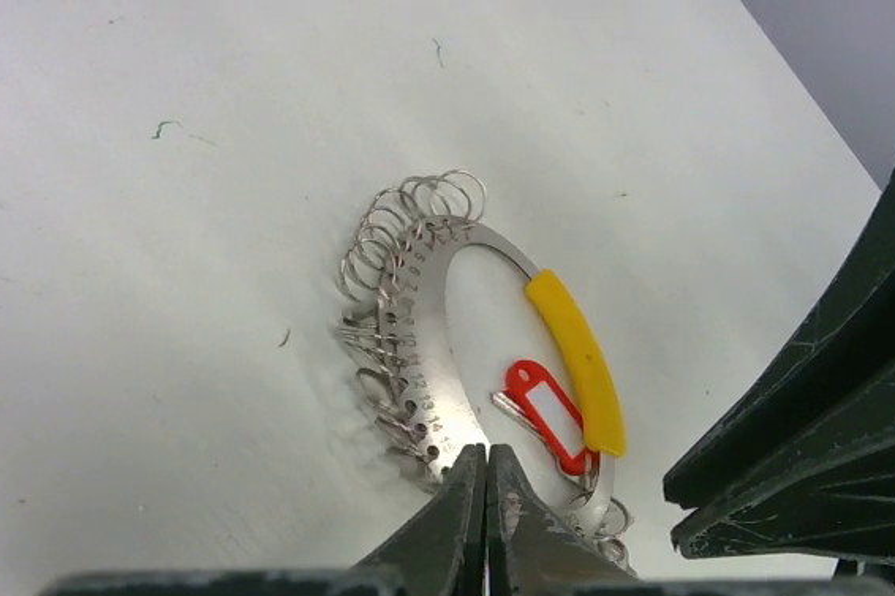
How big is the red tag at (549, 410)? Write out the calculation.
Real size ≈ 4.7 cm
Endpoints: (515, 363), (588, 464)
Size in the image = √((588 − 515)² + (464 − 363)²) = 125 px
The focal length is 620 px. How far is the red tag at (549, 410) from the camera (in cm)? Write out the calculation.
Distance = focal length × real size / size in the image = 620 × 4.7 / 125 = 23.3 cm
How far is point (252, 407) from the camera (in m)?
0.177
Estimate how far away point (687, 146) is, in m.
0.369
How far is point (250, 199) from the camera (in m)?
0.201
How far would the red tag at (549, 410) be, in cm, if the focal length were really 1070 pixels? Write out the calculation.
Distance = focal length × real size / size in the image = 1070 × 4.7 / 125 = 40.2 cm
